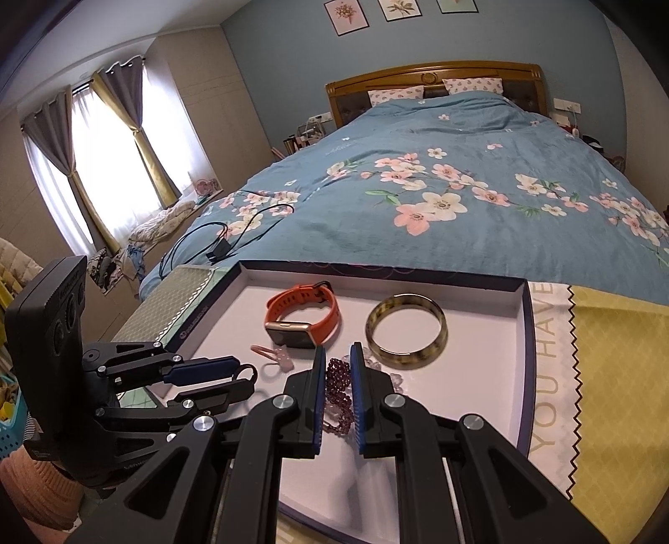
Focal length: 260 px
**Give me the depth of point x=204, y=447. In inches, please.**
~2.2 in

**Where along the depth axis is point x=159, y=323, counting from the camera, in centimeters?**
~31.3 cm

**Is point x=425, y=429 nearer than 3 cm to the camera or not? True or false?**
False

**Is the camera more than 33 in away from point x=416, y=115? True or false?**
True

